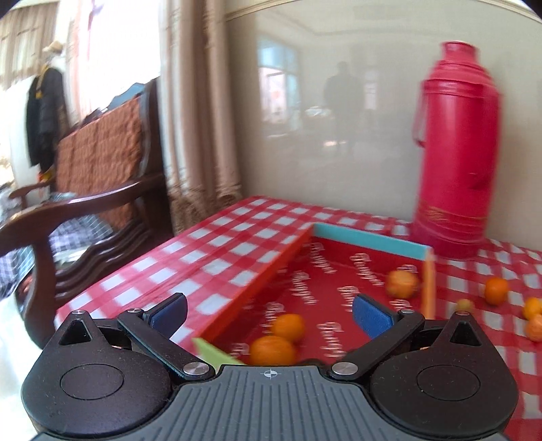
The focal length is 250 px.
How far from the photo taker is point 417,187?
18.17 inches

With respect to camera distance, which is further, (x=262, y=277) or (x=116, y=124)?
(x=116, y=124)

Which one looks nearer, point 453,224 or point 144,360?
point 144,360

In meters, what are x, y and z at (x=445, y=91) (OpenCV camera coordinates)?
(0.252, -0.207, 0.258)

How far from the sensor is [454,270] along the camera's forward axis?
0.310 meters

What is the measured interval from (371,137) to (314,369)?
52.3 centimetres

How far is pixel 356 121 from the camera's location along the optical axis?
48.4 centimetres

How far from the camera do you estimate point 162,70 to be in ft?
1.708

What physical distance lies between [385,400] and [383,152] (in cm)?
52.6

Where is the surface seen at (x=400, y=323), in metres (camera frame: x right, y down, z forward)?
(0.048, 0.033, 0.082)

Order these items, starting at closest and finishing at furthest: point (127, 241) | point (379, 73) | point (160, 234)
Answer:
point (379, 73), point (127, 241), point (160, 234)

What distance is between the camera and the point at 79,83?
3.707 feet

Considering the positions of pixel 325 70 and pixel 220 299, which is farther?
pixel 325 70

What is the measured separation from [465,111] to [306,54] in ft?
1.258

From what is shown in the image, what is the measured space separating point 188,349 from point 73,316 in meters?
0.174

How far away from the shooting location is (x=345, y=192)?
1.832 ft

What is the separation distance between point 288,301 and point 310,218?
25.0 centimetres

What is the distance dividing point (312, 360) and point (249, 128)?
0.583 metres

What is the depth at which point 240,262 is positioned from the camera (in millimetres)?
369

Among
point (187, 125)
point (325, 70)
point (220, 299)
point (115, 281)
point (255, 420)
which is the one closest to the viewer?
point (255, 420)

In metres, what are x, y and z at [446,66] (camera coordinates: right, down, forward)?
(0.263, -0.251, 0.248)

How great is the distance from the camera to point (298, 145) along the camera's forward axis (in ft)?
1.894

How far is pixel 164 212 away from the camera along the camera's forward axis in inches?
28.79
